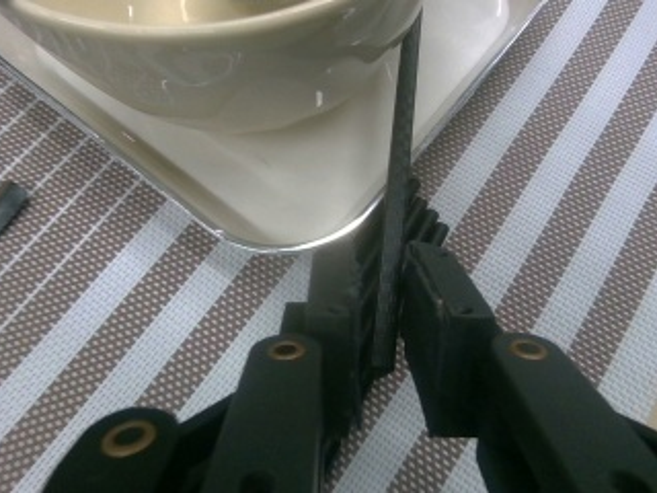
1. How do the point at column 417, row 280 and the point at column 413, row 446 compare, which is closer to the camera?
The point at column 417, row 280
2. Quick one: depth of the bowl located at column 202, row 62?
Approximately 8 cm
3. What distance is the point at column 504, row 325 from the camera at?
Approximately 13 cm
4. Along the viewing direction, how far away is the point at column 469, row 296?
Approximately 7 cm
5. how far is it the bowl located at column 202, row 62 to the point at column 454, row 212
Approximately 9 cm
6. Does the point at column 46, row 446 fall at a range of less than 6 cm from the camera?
No
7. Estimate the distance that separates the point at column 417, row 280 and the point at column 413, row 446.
Approximately 6 cm
